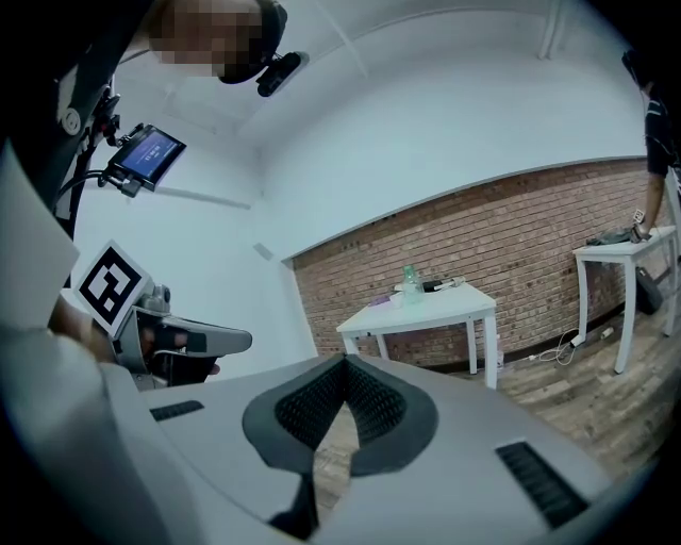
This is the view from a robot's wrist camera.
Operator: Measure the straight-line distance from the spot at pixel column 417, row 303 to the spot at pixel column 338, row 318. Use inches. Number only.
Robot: 34.4
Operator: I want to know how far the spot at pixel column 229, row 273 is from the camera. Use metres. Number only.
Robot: 1.280
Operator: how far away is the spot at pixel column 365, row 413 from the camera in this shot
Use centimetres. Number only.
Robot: 7.6
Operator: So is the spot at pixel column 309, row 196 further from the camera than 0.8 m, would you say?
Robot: yes
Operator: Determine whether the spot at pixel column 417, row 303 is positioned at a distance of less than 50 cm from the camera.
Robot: no
